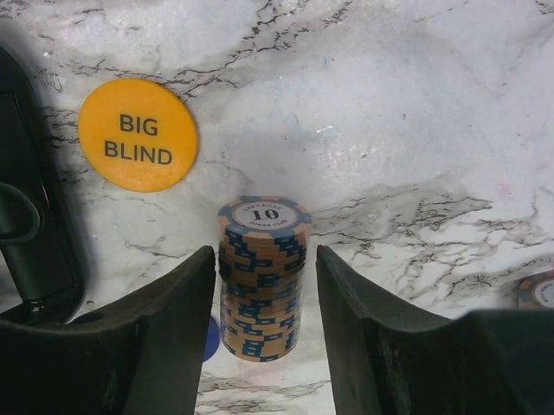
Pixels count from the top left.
### The point at (117, 64) and the point at (126, 313): which of them is farther from the lens? Reply in plain English.
The point at (117, 64) lies farther out.

### Camera distance of the marble tabletop near (415, 104), in centimetres? Reply in plain English.
Roughly 14.8 cm.

### Determine whether the point at (153, 205) is located at a distance greater than 30 cm from the camera.
no

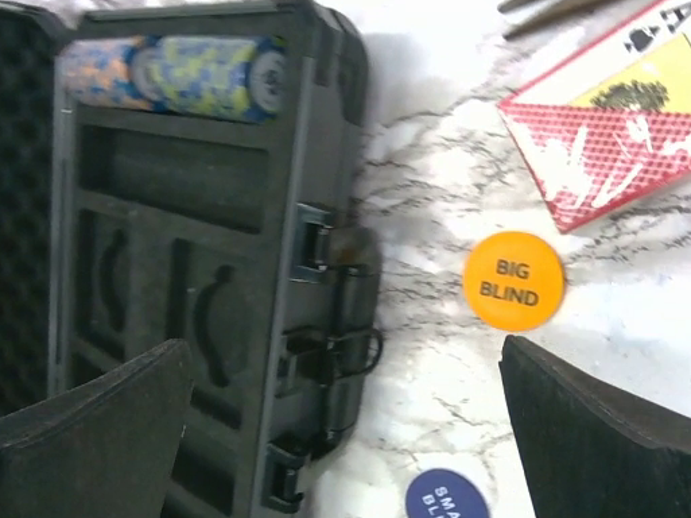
### The red card deck near (645, 95) and the point at (458, 478): which of them is farther from the lens? Reply in plain English.
The point at (458, 478) lies farther out.

### Camera distance of the point at (534, 445), in centimetres? Reply in plain English.
Roughly 11.8 cm.

### Determine whether the point at (31, 367) is located at a distance greater than 30 cm from the camera.
yes

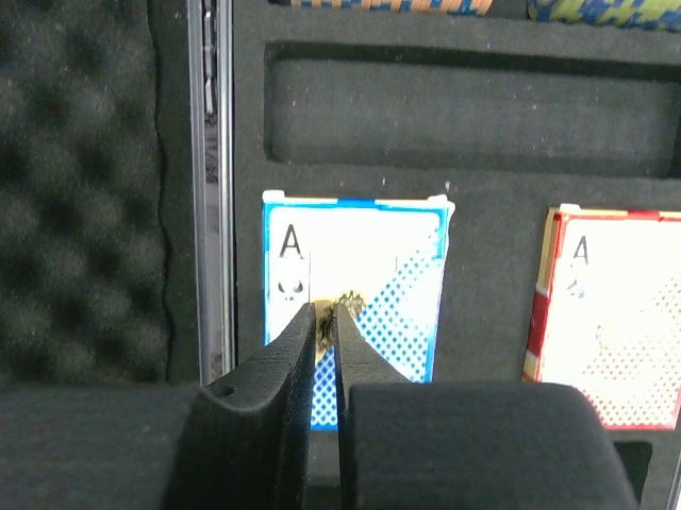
### The point at (652, 478) and the point at (265, 148): which of them is farther from the lens? Reply in plain English.
The point at (652, 478) lies farther out.

### Camera distance of the point at (223, 90), in centimetres? Reply in plain English.
Roughly 14.2 cm.

### Determine whether the blue deck near (404, 267) is located at a distance greater than 29 cm from the camera.
no

